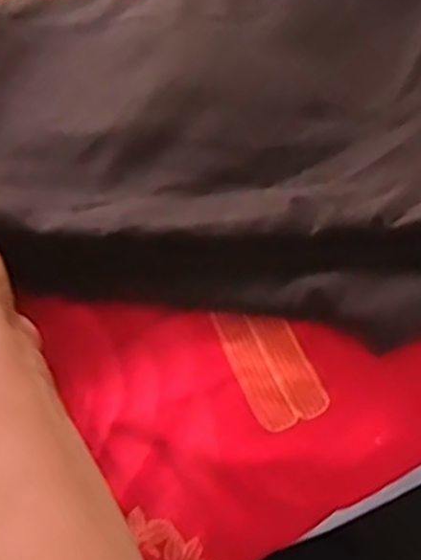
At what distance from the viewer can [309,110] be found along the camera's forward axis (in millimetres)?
529

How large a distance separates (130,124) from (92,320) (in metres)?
0.14

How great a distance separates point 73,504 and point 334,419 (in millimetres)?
170

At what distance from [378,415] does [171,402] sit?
0.415 ft

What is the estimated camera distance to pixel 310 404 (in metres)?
0.47

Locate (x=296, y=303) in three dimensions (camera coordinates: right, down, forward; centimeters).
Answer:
(5.4, 1.5, 47.7)

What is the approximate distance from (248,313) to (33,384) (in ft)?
0.47

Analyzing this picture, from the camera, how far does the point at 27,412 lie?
0.39m

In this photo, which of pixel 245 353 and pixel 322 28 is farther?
pixel 322 28

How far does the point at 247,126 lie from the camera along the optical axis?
531 millimetres

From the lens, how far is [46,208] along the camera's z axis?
1.677ft

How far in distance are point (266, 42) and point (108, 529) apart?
0.34m

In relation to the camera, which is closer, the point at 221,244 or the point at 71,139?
the point at 221,244

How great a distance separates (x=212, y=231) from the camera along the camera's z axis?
48.0cm

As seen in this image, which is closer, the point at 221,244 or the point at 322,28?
the point at 221,244

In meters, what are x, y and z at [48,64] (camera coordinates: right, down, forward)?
(-0.119, -0.160, 0.578)

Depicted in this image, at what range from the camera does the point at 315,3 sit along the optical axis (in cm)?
54.4

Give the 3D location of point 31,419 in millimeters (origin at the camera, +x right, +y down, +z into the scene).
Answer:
(-85, 67, 389)

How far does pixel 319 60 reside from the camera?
1.746 feet

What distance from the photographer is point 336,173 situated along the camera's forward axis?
51.1 centimetres

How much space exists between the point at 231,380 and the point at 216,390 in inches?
0.43
